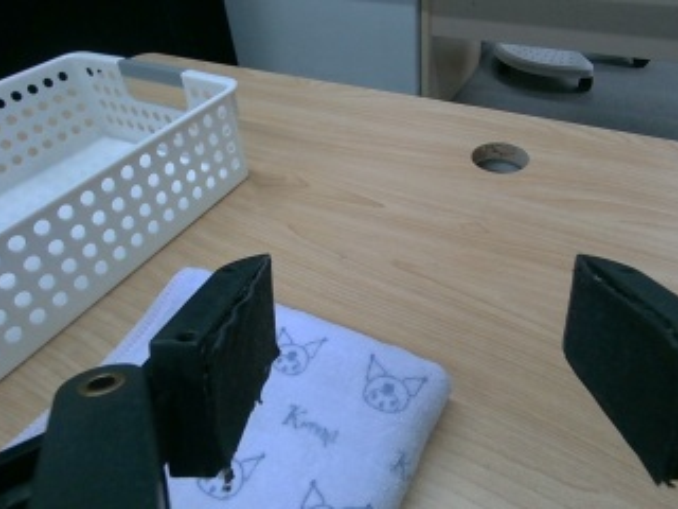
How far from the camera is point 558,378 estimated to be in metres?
0.235

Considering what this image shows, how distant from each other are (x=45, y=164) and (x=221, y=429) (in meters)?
0.475

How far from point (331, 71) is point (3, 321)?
144.9cm

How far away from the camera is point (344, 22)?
1.427 m

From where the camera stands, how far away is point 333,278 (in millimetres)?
310

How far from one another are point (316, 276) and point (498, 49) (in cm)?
182.2

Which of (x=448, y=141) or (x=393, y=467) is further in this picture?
(x=448, y=141)

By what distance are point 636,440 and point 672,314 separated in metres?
0.022

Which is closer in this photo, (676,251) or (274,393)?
(274,393)

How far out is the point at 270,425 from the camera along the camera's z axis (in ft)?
0.687

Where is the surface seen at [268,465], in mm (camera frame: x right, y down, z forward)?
(-30, 90, 199)

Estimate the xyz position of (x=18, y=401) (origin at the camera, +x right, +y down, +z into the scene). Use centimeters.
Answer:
(-17.8, 8.2, 27.3)

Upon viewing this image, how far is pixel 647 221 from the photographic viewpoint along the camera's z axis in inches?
12.30

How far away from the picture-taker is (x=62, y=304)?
299 millimetres

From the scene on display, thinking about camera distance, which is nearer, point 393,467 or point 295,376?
point 393,467

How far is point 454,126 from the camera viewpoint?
0.441 metres

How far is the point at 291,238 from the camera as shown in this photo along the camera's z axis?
346mm
